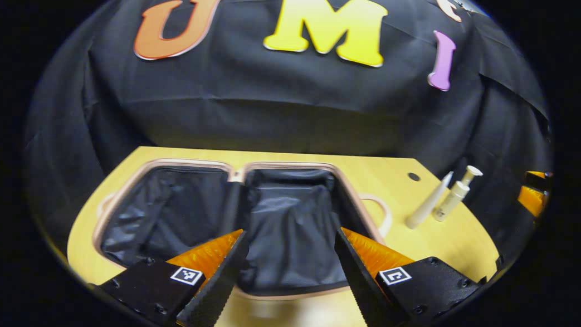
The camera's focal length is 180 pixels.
Q1. Please identify which of the small pink suitcase at (286, 292) and the surface at (307, 160) is nearest the camera.
1. the small pink suitcase at (286, 292) 2. the surface at (307, 160)
A1. 1. the small pink suitcase at (286, 292)

Q2. How far away from the viewer does the tube at (430, 208) sit?
1. 272 millimetres 2. 131 millimetres 3. 63 millimetres
A2. 1. 272 millimetres

Q3. Checking: how far is the surface at (333, 208) from my camera right now?
1. 733 millimetres 2. 341 millimetres
A3. 2. 341 millimetres

Q4. For the surface at (273, 139) and the surface at (161, 211), whose distance to the camera is larger?
1. the surface at (273, 139) 2. the surface at (161, 211)
A4. 1. the surface at (273, 139)

